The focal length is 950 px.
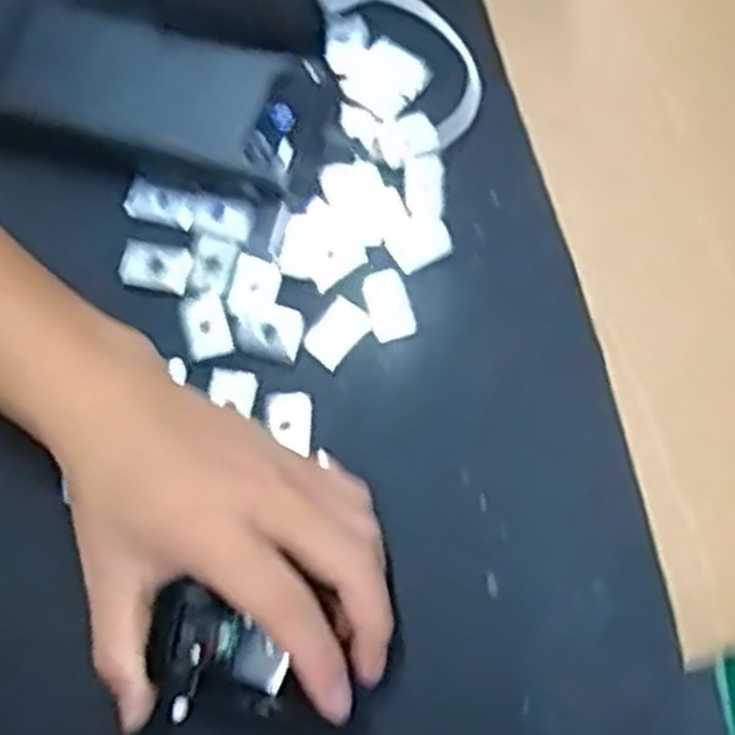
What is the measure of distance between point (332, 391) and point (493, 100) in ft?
0.563

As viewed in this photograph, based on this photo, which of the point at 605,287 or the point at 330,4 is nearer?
the point at 605,287

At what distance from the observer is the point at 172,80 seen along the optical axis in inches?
19.08

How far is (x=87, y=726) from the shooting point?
384 mm

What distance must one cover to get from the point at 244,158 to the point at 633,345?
0.198 metres

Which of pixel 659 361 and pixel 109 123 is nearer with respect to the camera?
pixel 659 361

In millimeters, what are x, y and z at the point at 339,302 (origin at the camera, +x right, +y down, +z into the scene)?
(-11, -28, 440)

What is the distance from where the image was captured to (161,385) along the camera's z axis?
15.71 inches

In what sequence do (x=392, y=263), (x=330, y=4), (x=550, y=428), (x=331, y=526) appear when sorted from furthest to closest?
(x=330, y=4) → (x=392, y=263) → (x=550, y=428) → (x=331, y=526)

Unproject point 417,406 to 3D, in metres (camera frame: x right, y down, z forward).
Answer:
(0.023, 0.018, 0.424)

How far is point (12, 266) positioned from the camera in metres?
0.421

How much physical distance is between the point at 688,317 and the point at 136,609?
26.5cm

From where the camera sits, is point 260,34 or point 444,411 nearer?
point 444,411

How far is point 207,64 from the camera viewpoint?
48.5 cm

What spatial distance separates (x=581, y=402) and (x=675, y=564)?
0.273 feet

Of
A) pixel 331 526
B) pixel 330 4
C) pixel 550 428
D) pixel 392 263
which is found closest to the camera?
pixel 331 526

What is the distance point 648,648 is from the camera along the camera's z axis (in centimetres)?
36.3

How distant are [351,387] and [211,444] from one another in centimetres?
8.0

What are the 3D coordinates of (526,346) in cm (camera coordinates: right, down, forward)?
(7.3, -0.9, 42.9)

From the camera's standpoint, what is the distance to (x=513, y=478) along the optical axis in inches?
15.92

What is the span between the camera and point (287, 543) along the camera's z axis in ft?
1.141

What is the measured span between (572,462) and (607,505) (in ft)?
0.081

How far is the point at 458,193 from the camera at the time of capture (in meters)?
0.470
